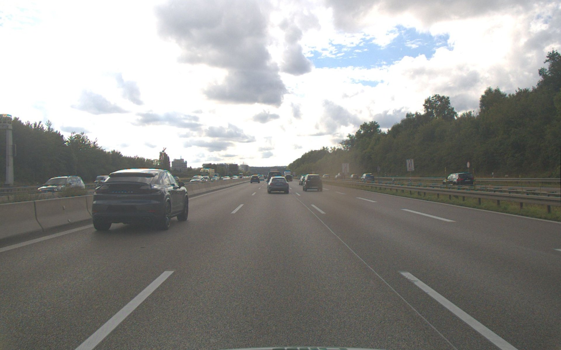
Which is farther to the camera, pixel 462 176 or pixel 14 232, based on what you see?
pixel 462 176

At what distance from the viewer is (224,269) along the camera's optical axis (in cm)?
754

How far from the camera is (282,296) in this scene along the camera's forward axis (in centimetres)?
592

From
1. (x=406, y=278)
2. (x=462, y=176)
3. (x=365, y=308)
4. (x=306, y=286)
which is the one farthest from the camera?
(x=462, y=176)

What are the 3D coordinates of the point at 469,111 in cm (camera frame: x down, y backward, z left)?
(-902, -7315, -2854)

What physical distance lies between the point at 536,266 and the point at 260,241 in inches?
217

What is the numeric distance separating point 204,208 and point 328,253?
12822 millimetres

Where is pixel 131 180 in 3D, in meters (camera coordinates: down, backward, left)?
(0.20, -11.09, 3.61)

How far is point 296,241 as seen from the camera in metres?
10.6

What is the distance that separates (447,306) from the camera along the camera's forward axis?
539 cm

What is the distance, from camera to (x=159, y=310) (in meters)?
5.29

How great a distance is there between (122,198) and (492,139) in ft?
185

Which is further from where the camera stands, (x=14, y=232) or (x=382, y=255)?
(x=14, y=232)

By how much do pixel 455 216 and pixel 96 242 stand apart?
1191cm

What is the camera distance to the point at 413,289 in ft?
20.2

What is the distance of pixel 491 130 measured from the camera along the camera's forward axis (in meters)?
63.9

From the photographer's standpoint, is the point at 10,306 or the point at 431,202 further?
the point at 431,202

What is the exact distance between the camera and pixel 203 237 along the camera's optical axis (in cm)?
1143

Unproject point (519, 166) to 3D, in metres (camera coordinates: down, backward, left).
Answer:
(-0.56, -51.90, -25.73)

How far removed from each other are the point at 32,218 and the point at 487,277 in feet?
36.4

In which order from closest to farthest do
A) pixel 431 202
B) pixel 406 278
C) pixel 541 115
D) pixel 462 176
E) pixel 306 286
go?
pixel 306 286 → pixel 406 278 → pixel 431 202 → pixel 462 176 → pixel 541 115

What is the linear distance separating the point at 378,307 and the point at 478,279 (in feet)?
6.99

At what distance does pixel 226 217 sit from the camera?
55.0 ft
